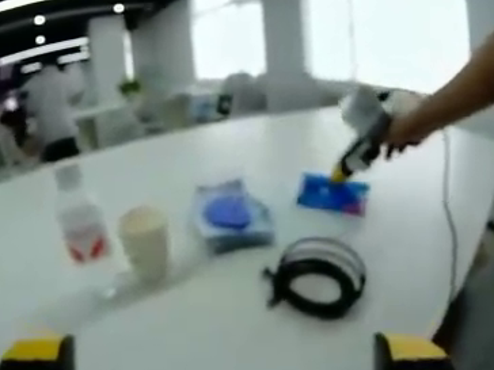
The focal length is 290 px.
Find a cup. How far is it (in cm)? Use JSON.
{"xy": [141, 225], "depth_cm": 34.7}
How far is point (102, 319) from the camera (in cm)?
31.1
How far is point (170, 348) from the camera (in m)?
0.27
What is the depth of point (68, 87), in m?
2.24
